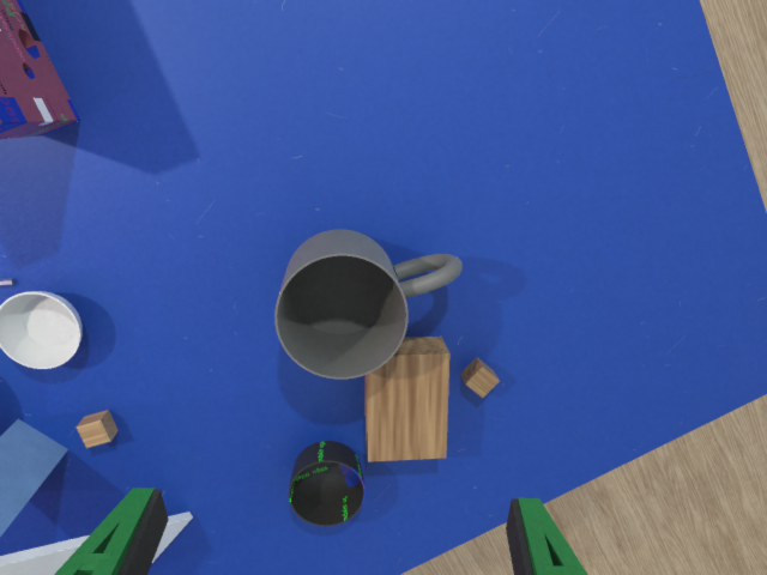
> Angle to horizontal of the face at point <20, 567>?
50°.
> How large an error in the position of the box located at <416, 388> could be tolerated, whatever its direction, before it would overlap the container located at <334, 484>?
0.012 meters.
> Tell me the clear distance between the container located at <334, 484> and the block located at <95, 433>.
0.123 meters.
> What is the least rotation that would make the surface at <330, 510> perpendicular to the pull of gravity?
86°.
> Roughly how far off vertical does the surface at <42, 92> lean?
0°.
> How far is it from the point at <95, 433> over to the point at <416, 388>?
0.215 meters.
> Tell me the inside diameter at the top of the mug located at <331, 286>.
0.071 meters.
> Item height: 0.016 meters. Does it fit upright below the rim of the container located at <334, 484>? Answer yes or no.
Yes.
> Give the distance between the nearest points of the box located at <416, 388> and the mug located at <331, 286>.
0.006 meters.
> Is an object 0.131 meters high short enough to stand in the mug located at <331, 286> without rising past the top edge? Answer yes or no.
No.
